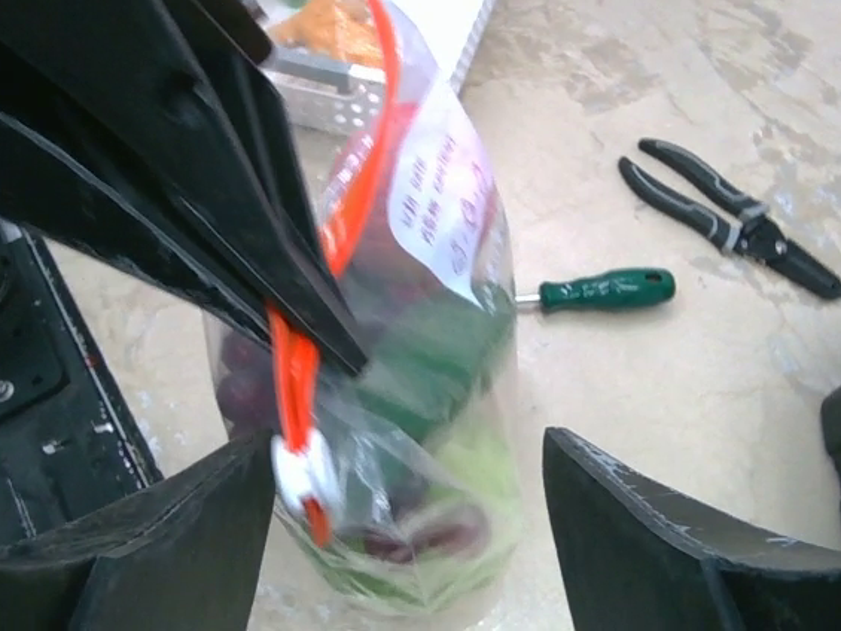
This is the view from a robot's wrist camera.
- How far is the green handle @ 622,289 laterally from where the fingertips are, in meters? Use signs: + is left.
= -0.137
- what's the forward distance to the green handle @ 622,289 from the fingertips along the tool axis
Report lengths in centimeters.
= 21.9
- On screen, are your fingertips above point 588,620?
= yes
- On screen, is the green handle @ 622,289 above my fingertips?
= yes
